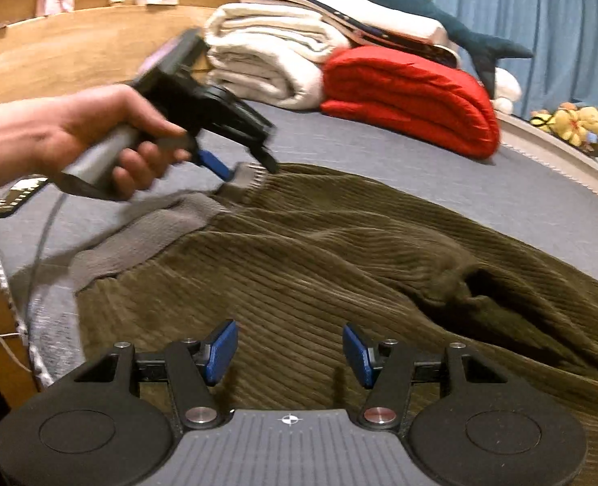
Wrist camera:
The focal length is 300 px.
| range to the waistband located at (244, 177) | 38.2 cm |
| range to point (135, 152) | 22.1 cm |
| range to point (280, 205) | 35.8 cm |
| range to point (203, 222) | 28.8 cm |
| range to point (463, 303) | 19.9 cm |
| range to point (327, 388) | 16.7 cm |
